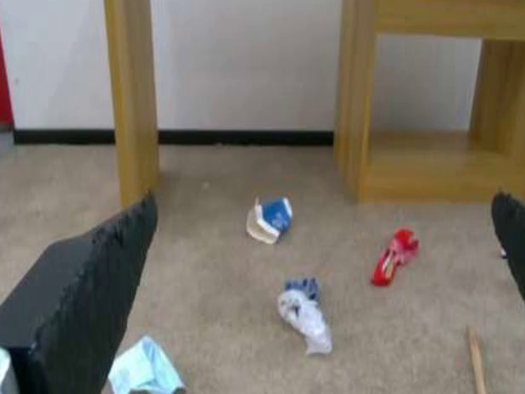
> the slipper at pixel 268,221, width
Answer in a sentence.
The real width of the slipper at pixel 268,221 is roughly 11.4 cm.
